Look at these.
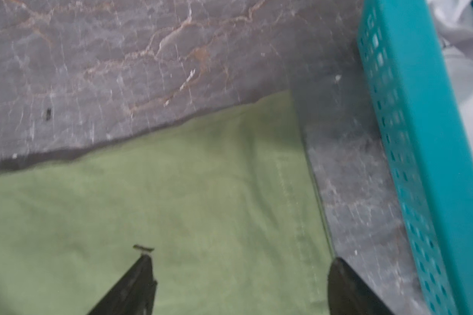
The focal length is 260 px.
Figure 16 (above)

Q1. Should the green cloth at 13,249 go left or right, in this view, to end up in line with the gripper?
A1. right

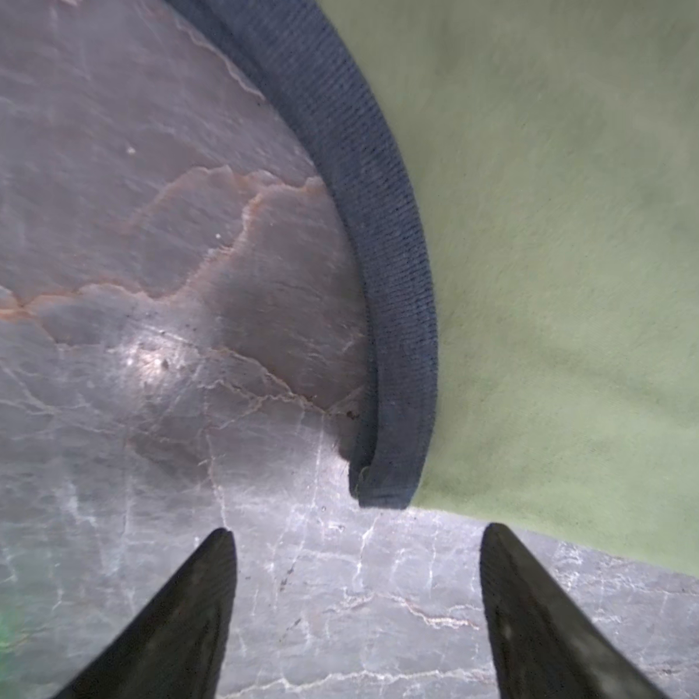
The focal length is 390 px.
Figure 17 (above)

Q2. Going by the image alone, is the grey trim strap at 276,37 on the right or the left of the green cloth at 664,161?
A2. left

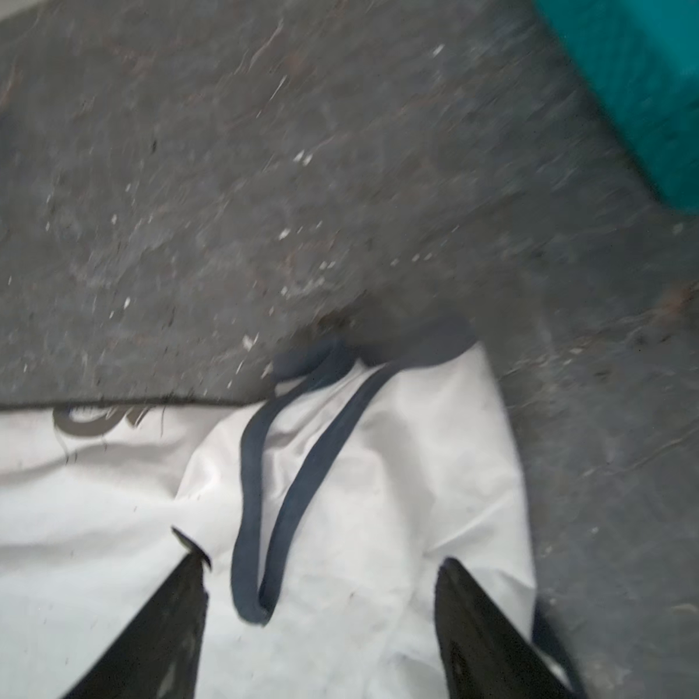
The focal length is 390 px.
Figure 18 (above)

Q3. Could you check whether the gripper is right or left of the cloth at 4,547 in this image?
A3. right

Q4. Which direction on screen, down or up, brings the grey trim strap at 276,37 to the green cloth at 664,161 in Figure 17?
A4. down

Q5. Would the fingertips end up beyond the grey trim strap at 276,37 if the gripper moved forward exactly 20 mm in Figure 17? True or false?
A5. False.

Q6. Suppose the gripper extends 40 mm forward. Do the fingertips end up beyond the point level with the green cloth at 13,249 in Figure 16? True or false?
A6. False.

